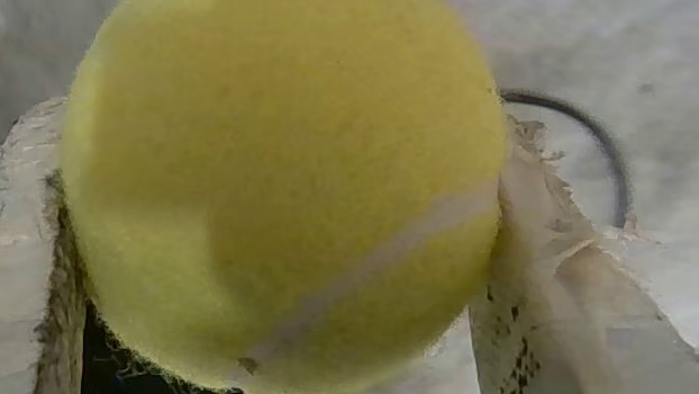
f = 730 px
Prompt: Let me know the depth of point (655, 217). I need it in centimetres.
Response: 63.8 cm

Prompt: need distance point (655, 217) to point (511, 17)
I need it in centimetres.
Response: 22.7 cm

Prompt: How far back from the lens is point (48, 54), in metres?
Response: 0.483 m

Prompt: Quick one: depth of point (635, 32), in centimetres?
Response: 53.6 cm

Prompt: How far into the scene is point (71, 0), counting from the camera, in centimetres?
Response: 46.4 cm

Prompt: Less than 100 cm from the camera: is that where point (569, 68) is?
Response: Yes

